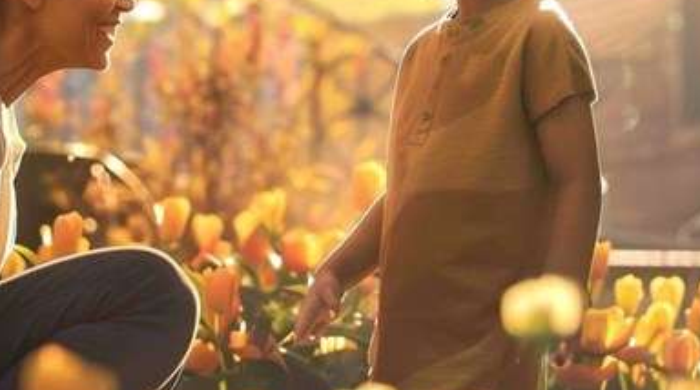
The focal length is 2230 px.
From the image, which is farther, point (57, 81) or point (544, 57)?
point (57, 81)

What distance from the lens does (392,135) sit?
3767 mm

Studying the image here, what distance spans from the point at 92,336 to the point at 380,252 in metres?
0.69

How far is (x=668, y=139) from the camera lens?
21.1m

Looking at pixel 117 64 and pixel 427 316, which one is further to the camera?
pixel 117 64

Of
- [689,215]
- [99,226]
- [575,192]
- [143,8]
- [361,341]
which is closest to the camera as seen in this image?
[575,192]

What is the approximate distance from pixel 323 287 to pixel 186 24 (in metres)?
7.42

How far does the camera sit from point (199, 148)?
1012 cm

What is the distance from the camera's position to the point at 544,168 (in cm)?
354

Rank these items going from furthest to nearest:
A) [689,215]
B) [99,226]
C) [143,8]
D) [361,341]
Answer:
1. [689,215]
2. [143,8]
3. [99,226]
4. [361,341]

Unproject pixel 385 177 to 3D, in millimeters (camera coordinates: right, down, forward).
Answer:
(65, -32, 4076)

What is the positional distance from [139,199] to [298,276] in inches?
104

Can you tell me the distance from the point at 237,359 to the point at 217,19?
9.16 metres

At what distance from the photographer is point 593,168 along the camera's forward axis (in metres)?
3.43

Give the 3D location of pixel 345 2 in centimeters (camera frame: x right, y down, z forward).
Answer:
(-10, -413, 4788)

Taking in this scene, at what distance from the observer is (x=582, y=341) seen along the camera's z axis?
401 cm

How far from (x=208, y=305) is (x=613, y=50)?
1952cm

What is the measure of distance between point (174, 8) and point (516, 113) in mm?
10813

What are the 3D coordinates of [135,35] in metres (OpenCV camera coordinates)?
(-1.27, -0.95, 13.19)

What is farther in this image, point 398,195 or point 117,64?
point 117,64

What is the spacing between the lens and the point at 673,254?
21.6 feet

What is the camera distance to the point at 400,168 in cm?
370

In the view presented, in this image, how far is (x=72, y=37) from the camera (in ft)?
11.5
